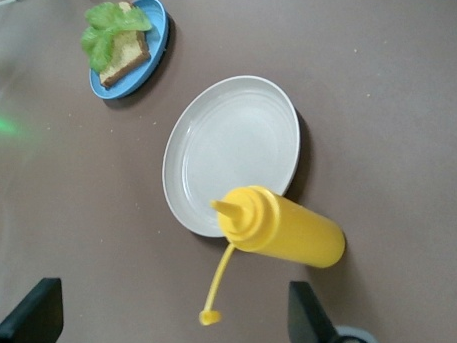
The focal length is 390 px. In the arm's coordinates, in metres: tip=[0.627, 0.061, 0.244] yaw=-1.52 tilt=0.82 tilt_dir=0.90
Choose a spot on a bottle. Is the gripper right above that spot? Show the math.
Bottle: at (260, 222)
Where the gripper would land: (360, 294)
Error right in the picture ≈ -0.014 m
Error up in the picture ≈ 0.045 m
Picture right, in the arm's axes = (cos(yaw), sin(yaw)) = (cos(-1.52), sin(-1.52)) = (0.051, -0.999)
Picture up, in the arm's axes = (-sin(yaw), cos(yaw)) = (0.999, 0.051)
Move = error right × picture right + error up × picture up = -0.014 × (0.051, -0.999) + 0.045 × (0.999, 0.051) = (0.044, 0.016) m
Target = tip + move = (0.627, 0.061) + (0.044, 0.016) = (0.671, 0.077) m
Length of the move = √(0.044² + 0.016²) = 0.047 m
Lined up (within 0.02 m)? 0.047 ≥ 0.02, so no
